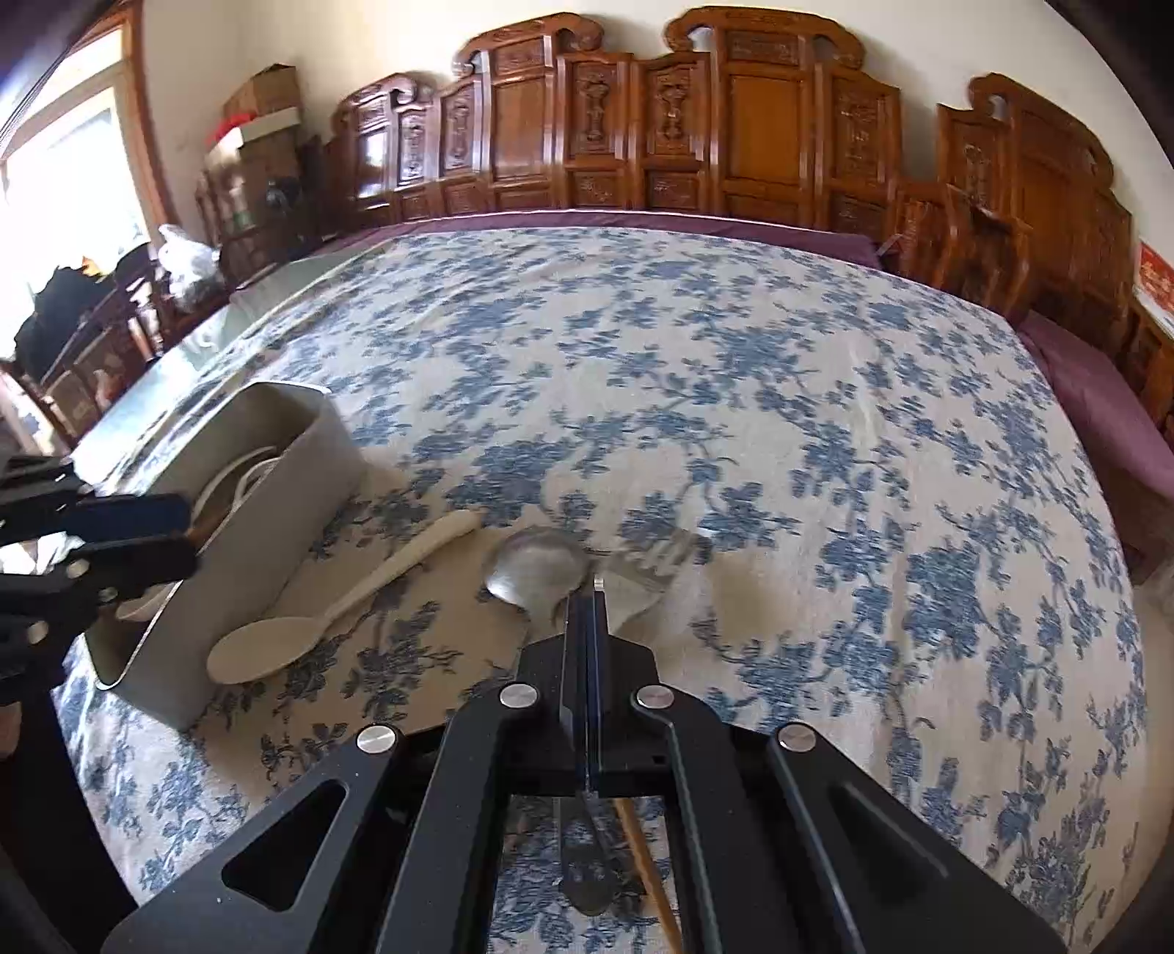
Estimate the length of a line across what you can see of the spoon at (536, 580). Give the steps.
True size: about 3.9 cm
Opposite edges: (510, 604), (579, 544)
Apparent size = sqrt((579 - 510)^2 + (604 - 544)^2) = 91 px
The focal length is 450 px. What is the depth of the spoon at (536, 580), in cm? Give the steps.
Depth = focal length * true size / apparent size = 450 * 3.9 / 91 = 19.3 cm
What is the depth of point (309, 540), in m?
0.212
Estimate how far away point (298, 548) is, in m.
0.205
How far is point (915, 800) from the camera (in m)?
0.104
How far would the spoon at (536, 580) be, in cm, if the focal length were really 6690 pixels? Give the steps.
Depth = focal length * true size / apparent size = 6690 * 3.9 / 91 = 286.7 cm
